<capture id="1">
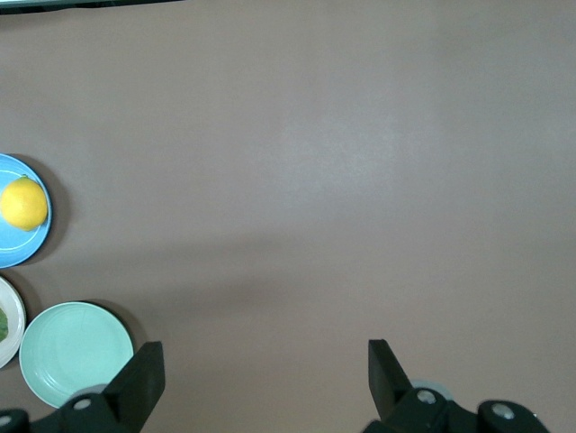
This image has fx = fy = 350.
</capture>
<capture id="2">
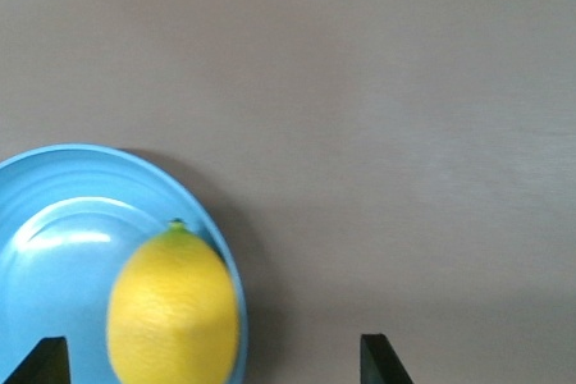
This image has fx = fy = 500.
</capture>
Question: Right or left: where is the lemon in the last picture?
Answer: Left.

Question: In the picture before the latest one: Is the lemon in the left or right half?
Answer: Left.

